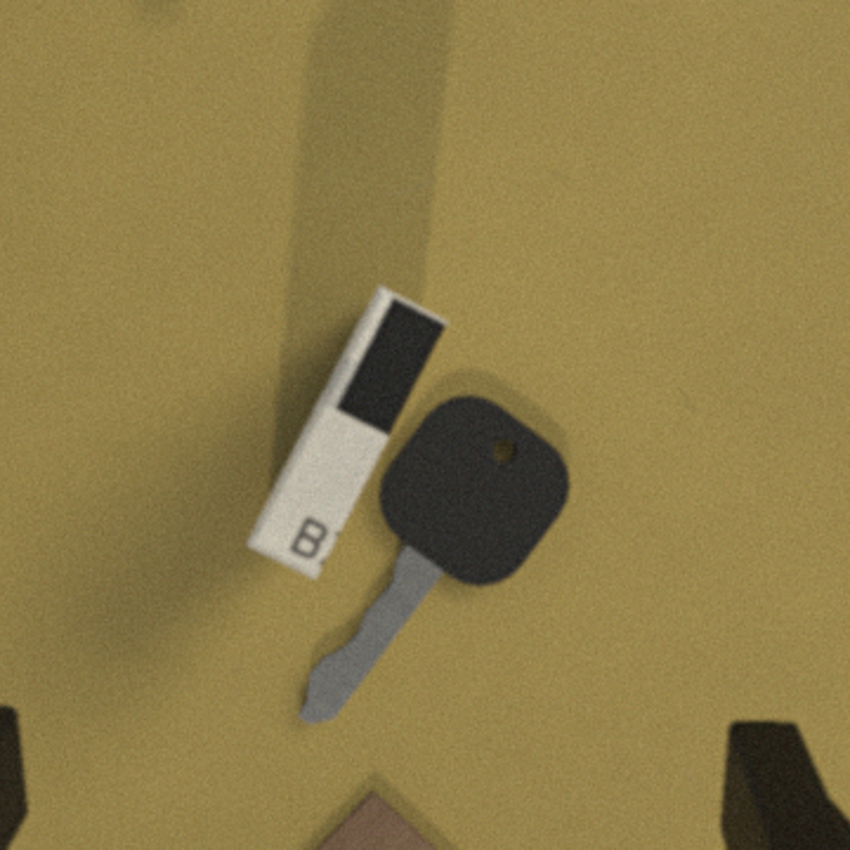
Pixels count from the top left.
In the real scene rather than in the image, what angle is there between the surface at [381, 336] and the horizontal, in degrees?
0
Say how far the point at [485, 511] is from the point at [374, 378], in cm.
5.9
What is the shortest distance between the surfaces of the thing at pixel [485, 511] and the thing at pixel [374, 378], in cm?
0.6
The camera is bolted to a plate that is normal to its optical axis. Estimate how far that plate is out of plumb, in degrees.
85
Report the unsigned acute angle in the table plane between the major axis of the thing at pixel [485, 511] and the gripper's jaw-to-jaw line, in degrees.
54
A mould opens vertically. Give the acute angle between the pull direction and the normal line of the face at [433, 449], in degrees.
0
